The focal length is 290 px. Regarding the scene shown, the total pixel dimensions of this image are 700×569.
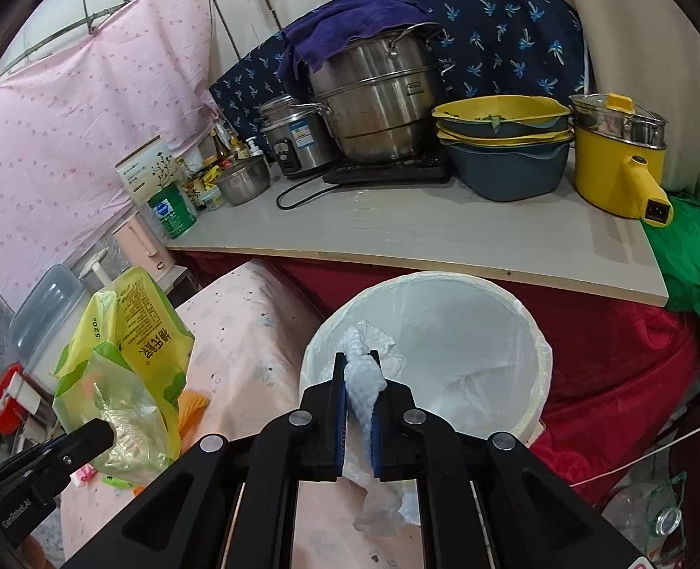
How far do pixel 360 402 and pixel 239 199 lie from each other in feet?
2.963

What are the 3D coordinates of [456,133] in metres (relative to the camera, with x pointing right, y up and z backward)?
(0.155, 0.225, -0.363)

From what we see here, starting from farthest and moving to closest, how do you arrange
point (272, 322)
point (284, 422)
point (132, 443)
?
point (272, 322)
point (132, 443)
point (284, 422)

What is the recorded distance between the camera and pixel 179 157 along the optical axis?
1.034 m

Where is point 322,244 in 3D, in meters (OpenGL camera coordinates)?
(-0.045, 0.064, -0.461)

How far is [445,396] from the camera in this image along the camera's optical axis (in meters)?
0.459

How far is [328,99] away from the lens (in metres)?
0.475

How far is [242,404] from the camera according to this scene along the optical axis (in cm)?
30.6

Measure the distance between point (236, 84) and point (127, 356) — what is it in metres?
1.254

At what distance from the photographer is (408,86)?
0.427 meters

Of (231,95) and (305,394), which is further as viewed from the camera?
(231,95)

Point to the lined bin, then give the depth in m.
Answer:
(537,350), 0.218 m

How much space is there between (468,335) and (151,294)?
37.0 centimetres

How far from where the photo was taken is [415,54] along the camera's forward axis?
1.270ft

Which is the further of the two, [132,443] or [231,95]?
[231,95]

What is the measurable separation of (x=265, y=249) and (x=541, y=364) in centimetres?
48.5

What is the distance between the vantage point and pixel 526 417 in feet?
0.586

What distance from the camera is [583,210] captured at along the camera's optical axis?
1.037 feet
